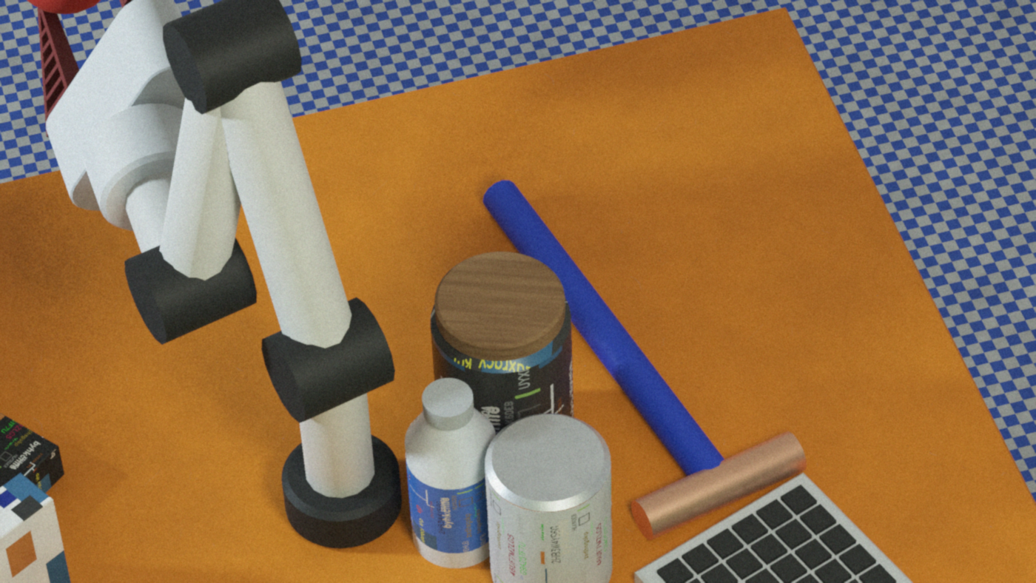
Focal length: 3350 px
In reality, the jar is 0.3 feet wide.
